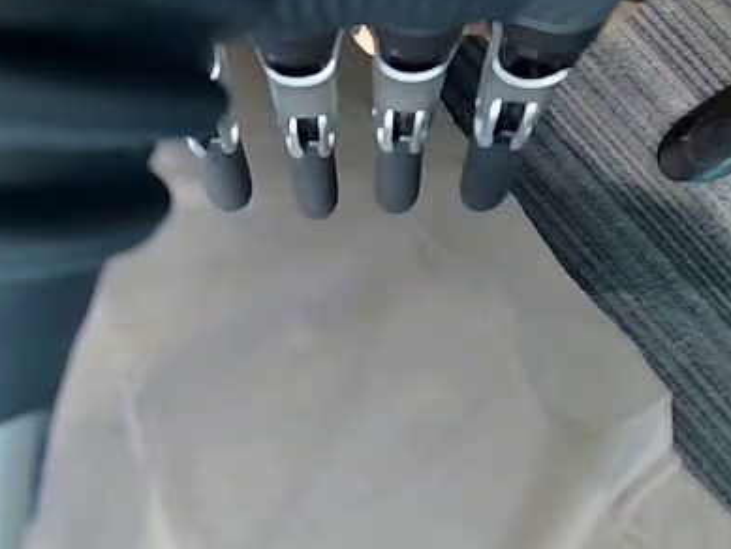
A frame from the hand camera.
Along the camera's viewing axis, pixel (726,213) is 24 inches out.
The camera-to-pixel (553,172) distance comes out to 26 inches.
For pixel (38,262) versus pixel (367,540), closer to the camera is pixel (38,262).
